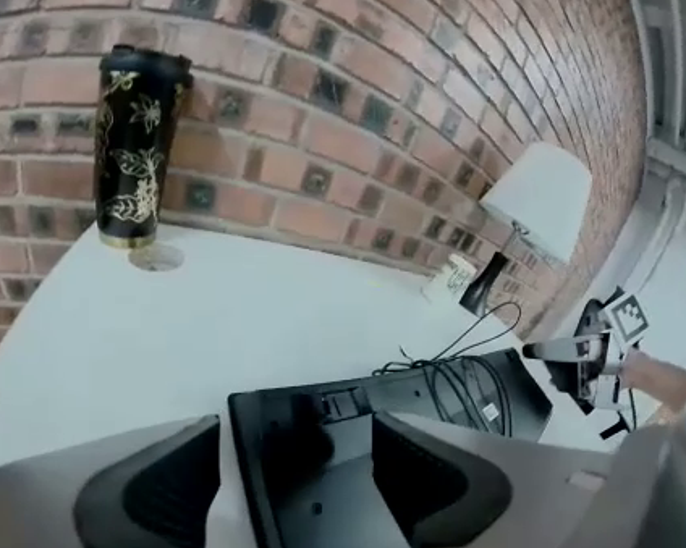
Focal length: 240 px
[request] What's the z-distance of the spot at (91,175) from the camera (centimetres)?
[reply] 19.2
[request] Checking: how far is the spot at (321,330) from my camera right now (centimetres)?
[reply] 23.1
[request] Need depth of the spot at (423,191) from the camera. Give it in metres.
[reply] 0.449
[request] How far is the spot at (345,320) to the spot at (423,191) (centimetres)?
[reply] 31.0
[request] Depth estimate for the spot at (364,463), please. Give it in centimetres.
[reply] 10.4
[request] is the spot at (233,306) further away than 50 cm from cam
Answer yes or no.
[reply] No
